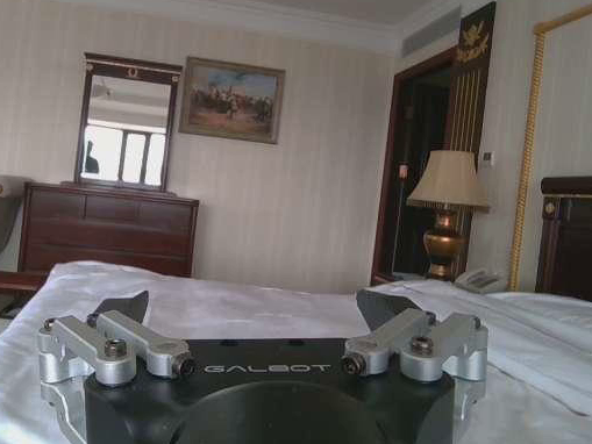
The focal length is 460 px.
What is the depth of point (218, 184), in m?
3.689
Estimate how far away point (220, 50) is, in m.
3.667
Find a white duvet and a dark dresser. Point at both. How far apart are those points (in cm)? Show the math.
White duvet: at (535, 417), depth ≈ 82.5 cm
Dark dresser: at (72, 222), depth ≈ 305.8 cm
Offset in the image plane ≈ 161.2 cm
Depth offset = 305.8 - 82.5 = 223.3 cm
Distance = sqrt(offset in the image plane^2 + depth offset^2) = sqrt(161.2^2 + 223.3^2) = 275.4 cm
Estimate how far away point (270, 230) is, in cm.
375.6
